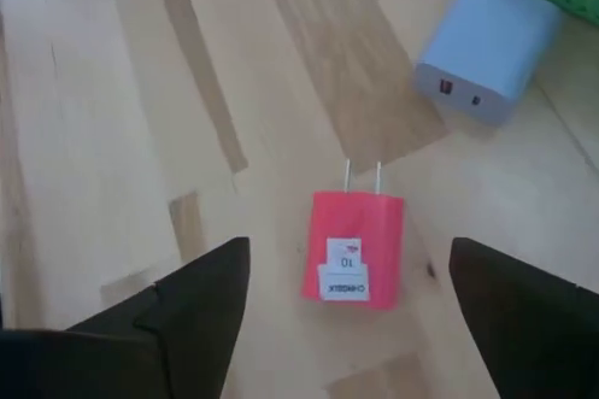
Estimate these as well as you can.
Input: the move, not forward, that aims the claw at the pink block @ (358, 251)? Measure in inches.
Output: 0.2 inches right / 0.5 inches down
Input: how far till the fingertips are even with the pink block @ (358, 251)
Measure in inches.
Output: 0.8 inches
